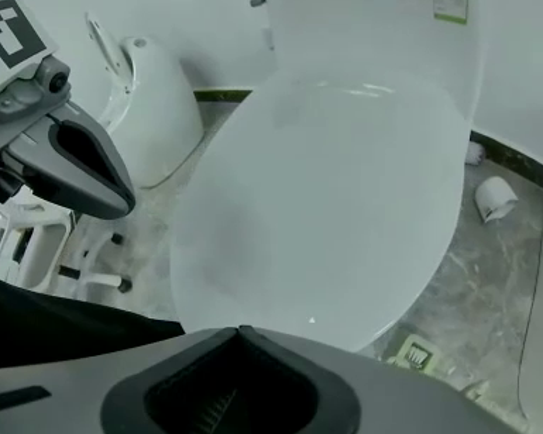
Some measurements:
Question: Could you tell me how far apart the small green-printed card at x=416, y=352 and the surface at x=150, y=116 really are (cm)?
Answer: 118.4 cm

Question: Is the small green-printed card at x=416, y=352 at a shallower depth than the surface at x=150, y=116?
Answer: yes

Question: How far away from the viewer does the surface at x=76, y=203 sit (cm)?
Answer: 12.1 cm

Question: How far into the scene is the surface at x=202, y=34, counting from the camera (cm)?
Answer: 78.1 cm

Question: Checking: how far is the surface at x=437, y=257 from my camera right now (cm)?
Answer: 18.0 cm

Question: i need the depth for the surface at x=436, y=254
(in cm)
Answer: 18.1 cm

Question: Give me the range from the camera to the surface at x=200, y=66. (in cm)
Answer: 99.8 cm

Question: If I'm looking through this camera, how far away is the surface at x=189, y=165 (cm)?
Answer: 104.3 cm

